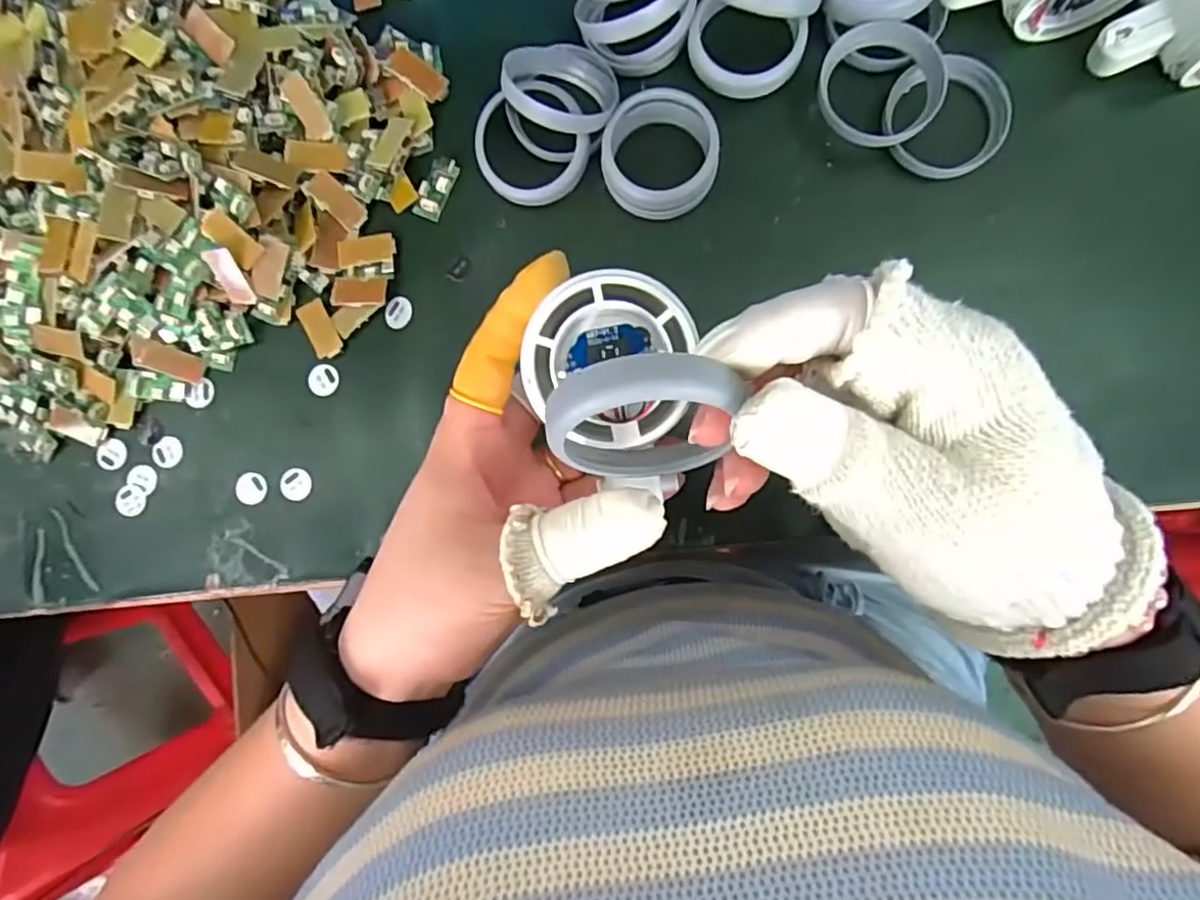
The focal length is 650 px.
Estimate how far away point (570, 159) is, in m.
0.33
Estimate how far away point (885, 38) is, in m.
0.32
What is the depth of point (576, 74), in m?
0.33
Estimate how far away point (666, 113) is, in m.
0.33
